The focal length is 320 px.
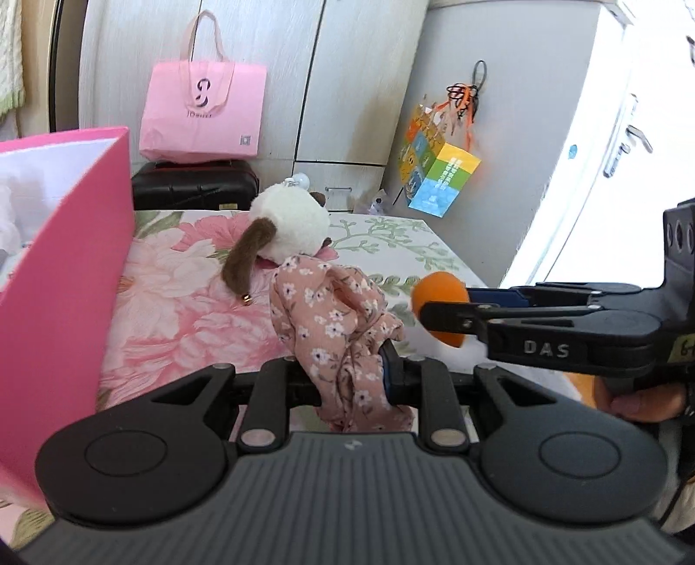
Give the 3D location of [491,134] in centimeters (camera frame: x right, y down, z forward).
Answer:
(33.7, -31.9, 67.5)

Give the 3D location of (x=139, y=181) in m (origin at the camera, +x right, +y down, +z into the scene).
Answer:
(-0.523, -0.215, 0.661)

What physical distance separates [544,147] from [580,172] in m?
0.099

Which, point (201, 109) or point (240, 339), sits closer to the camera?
point (240, 339)

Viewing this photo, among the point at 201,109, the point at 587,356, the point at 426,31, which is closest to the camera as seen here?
the point at 587,356

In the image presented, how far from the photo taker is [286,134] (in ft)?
3.046

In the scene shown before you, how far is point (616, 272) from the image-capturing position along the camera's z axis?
0.783 meters

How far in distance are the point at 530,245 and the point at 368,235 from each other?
44.5 centimetres

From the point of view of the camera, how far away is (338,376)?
10.7 centimetres

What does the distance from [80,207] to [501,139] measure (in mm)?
765

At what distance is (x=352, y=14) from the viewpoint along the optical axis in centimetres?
75.3

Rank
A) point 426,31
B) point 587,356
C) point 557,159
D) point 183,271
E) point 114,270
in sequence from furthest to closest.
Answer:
point 426,31
point 557,159
point 183,271
point 114,270
point 587,356

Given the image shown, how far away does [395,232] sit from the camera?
16.19 inches

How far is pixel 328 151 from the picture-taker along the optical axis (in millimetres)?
1024

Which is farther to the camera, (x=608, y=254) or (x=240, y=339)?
(x=608, y=254)

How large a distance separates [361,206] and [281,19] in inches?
26.94

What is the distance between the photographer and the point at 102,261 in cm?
17.7

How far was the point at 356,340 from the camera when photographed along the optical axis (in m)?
0.117

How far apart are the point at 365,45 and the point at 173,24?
1.900 feet

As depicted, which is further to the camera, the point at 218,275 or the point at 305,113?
the point at 305,113

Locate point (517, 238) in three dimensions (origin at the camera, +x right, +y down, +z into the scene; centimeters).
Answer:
(36.0, -6.4, 63.2)

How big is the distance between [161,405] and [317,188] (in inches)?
42.54

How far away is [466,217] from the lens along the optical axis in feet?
2.549
